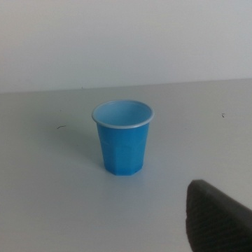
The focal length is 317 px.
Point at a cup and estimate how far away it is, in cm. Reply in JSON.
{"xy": [122, 136], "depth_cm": 35.2}
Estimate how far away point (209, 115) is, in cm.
50.7
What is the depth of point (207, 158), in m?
0.406
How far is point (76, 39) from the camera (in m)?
0.599
